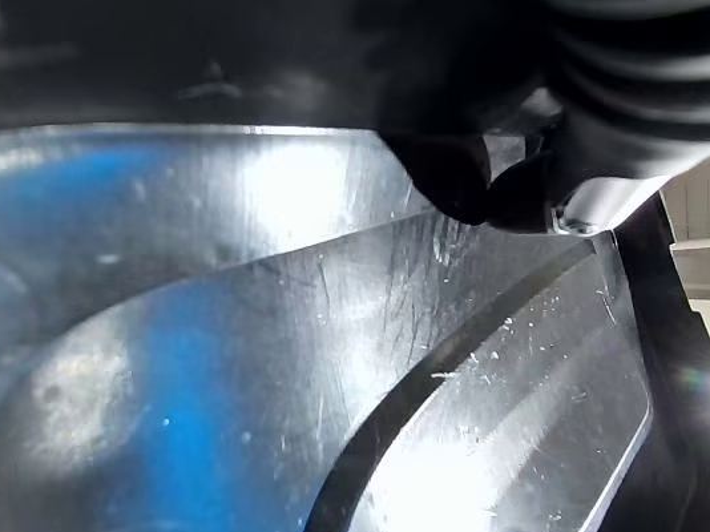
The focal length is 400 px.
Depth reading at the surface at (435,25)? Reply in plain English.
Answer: 6.5 cm from the camera.
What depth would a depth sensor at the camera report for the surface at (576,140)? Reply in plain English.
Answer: Roughly 8.3 cm.
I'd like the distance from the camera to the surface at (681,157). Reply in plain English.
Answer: Maybe 7.2 cm.
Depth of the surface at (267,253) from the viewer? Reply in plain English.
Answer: 7.2 cm or so.
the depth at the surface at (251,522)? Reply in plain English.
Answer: Somewhere near 6.6 cm.
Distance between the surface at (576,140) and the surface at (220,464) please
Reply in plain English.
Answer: I get 9.1 cm.
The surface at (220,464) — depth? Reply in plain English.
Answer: 6.3 cm.
